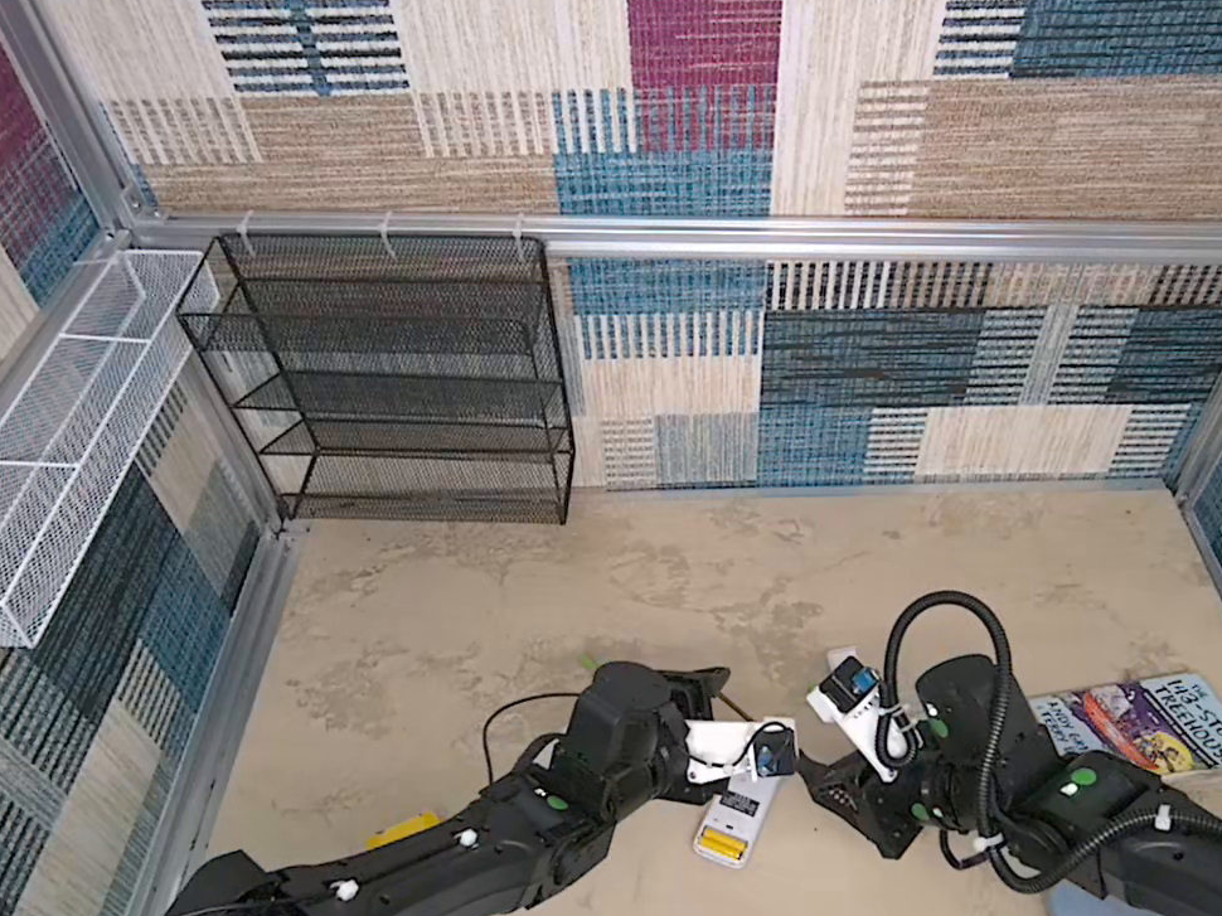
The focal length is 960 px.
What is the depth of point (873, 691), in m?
0.726
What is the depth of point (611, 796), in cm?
67.3
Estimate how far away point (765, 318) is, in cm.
108.4
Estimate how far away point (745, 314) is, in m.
1.082
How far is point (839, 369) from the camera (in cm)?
114.3
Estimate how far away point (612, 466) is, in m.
1.243
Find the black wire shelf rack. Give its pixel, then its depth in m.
(369, 378), 1.130 m
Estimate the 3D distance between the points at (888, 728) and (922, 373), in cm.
57.5
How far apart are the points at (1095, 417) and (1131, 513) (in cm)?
13.1
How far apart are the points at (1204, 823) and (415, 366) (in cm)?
92.7
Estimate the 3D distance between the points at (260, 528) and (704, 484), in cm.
59.0
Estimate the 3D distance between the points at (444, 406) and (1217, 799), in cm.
96.1
